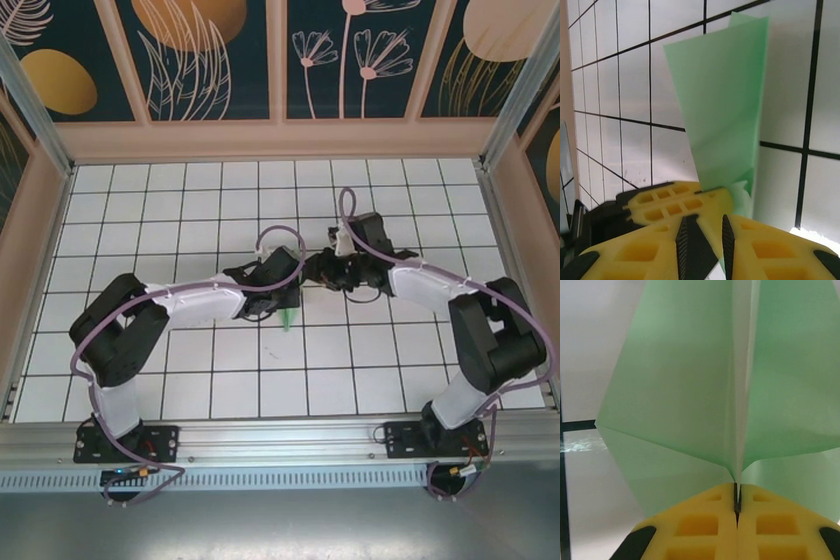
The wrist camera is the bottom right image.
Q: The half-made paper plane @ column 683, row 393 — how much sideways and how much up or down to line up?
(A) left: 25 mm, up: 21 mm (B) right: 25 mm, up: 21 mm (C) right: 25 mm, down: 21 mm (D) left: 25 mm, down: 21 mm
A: A
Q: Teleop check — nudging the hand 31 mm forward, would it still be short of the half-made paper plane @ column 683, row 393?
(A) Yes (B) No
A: A
